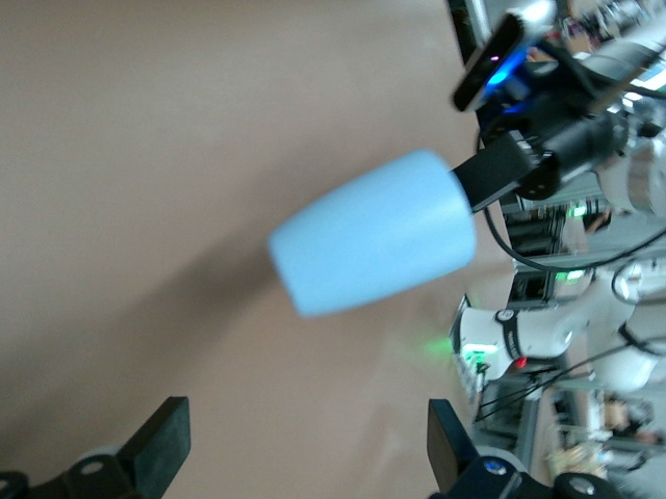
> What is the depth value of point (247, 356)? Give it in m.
0.490m
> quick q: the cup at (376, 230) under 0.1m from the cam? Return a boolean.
false
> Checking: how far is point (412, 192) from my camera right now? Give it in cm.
24.8cm
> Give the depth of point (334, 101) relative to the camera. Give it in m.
0.713m
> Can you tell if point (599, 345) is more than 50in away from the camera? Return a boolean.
false
